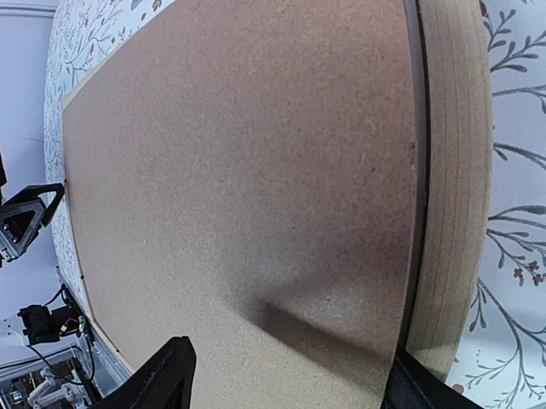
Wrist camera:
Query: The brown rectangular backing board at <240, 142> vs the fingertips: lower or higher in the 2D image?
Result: higher
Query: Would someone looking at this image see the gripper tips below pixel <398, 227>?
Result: yes
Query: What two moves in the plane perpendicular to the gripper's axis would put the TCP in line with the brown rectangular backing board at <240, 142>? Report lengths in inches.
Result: left 0.5, up 2.5
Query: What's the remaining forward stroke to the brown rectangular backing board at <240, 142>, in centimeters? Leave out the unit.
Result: 4.3
